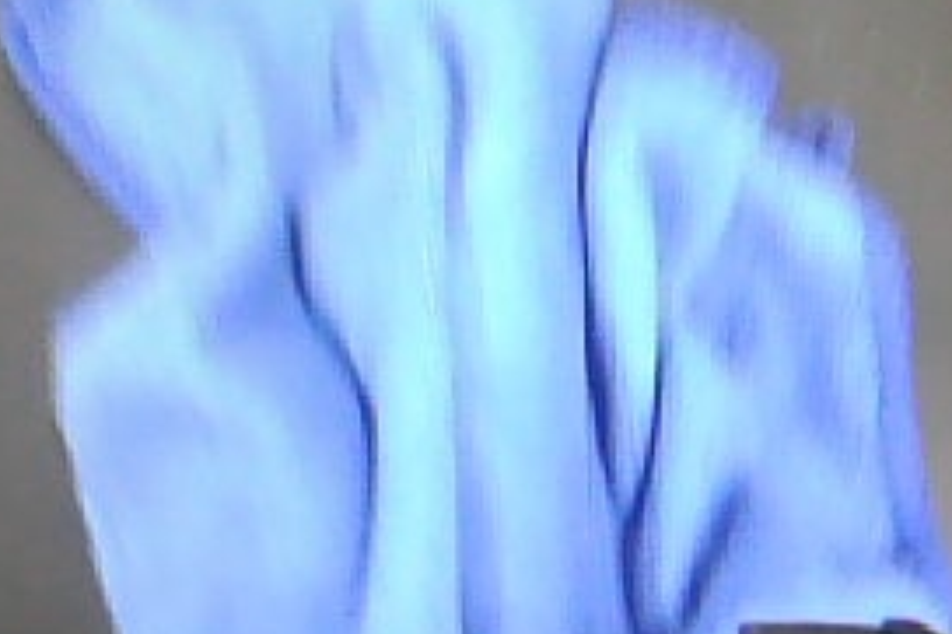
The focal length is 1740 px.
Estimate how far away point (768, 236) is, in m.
0.236
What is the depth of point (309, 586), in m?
0.200
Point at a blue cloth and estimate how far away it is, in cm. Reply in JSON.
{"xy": [488, 380], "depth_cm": 20.8}
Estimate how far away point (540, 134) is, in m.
0.227
